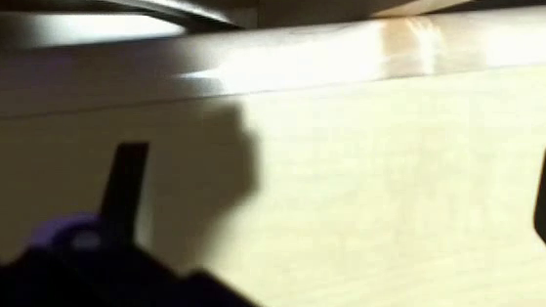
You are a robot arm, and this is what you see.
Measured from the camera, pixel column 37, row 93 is 0.30 m away.
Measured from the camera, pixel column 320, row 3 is 0.35 m away.
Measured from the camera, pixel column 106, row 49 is 0.31 m away.
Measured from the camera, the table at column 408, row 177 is 0.36 m away.
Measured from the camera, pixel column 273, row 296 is 0.36 m away.
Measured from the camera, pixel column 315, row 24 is 0.34 m away.
